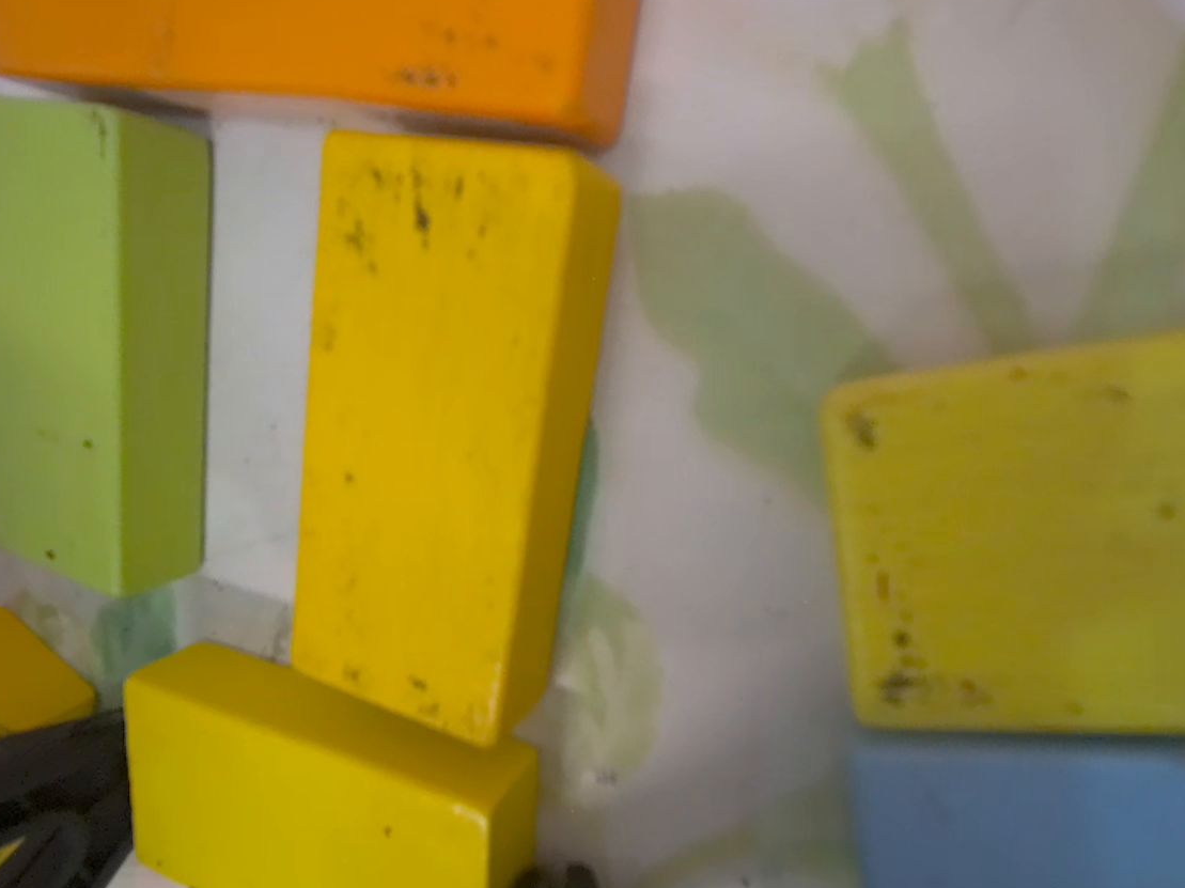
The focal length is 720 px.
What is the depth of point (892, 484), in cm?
6.0
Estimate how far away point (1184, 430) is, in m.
0.052
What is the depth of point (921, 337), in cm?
7.0
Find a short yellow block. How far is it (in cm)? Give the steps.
Pixel: (468, 234)
Endpoints: (428, 724), (474, 142)
Apparent size = √((474 - 428)² + (724 - 142)²) = 584 px
True size ≈ 5.9 cm
Depth = focal length · true size / apparent size = 720 · 5.9 / 584 = 7.3 cm
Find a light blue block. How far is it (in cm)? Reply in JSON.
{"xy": [1059, 858], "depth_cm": 6.0}
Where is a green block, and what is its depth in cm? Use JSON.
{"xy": [83, 176], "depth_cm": 9.0}
